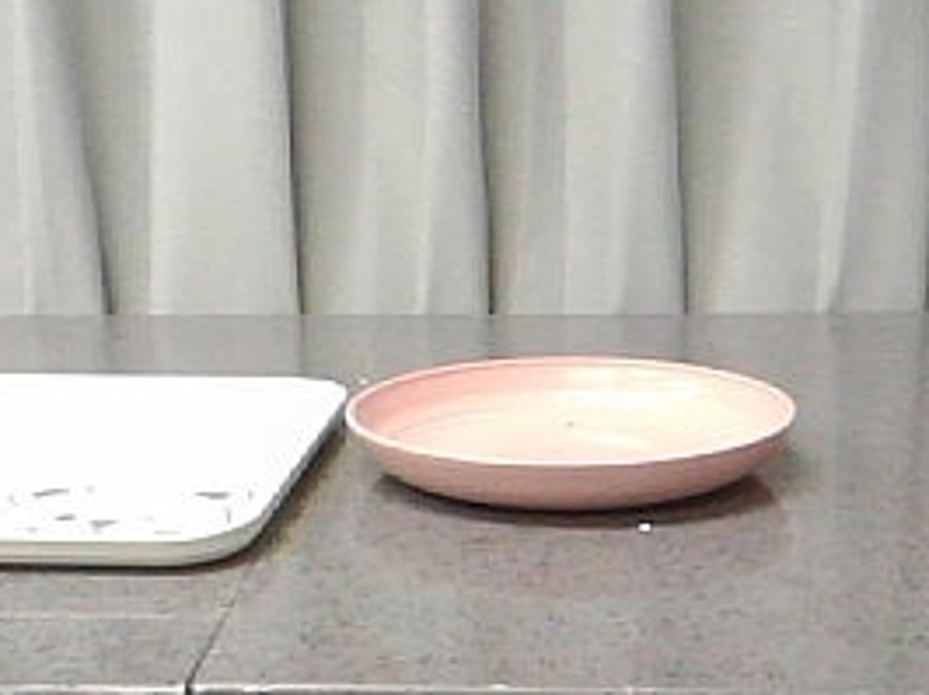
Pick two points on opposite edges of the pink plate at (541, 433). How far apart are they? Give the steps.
Actual size ~ 17.9 cm
Opposite edges: (354, 433), (780, 433)
Apparent size = 780 - 354 = 426 px
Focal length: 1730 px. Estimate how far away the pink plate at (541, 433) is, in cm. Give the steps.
Distance = focal length * actual size / apparent size = 1730 * 17.9 / 426 = 72.7 cm
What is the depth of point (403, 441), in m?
0.739
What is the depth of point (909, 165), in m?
1.099
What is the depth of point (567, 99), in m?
1.117
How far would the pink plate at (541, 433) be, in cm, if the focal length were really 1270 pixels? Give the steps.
Distance = focal length * actual size / apparent size = 1270 * 17.9 / 426 = 53.4 cm
